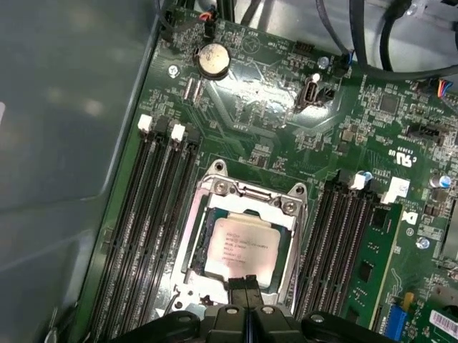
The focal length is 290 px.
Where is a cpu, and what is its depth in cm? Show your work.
Location: (240, 246)
Edges: (209, 243), (276, 259)
Apparent span = √((276 - 209)² + (259 - 243)²) = 69 px
Actual span ≈ 4.4 cm
Distance from the camera = focal length · actual span / apparent span = 290 · 4.4 / 69 = 18.5 cm
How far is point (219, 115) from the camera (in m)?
0.19
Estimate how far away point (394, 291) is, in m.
0.19
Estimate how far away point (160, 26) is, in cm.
18.2
